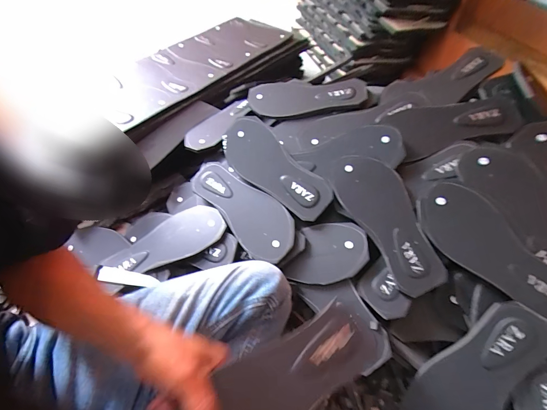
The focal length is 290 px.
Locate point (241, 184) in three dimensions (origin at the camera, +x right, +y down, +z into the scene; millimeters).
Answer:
(-62, -40, 559)

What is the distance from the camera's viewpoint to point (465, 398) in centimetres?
39.5

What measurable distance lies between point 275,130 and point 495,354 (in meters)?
0.510

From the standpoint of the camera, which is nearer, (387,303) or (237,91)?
(387,303)

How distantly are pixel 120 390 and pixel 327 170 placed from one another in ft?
1.413

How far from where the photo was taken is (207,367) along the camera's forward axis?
11.07 inches

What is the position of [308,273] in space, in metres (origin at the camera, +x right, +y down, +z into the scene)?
(0.060, 0.117, 0.485)

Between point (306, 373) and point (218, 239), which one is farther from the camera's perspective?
point (218, 239)

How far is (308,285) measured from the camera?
1.576 feet

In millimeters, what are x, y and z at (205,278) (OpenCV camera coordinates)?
(-100, 108, 422)

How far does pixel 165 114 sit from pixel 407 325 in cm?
64.3

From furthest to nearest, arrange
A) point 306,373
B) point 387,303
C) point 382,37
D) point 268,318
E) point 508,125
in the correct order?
1. point 382,37
2. point 508,125
3. point 387,303
4. point 268,318
5. point 306,373

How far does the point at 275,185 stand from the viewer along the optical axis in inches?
21.05

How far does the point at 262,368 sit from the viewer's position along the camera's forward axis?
0.302 m

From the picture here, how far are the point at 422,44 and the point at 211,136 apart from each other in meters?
0.786

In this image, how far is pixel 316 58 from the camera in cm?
108.4

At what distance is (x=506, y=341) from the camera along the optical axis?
38.4cm

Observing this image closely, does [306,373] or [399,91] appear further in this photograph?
[399,91]

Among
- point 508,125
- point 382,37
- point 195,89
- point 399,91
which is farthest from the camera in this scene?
point 382,37

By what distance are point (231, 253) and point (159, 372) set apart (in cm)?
25.8

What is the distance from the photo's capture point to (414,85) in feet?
1.817

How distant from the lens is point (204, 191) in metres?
0.575

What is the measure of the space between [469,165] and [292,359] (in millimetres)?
409
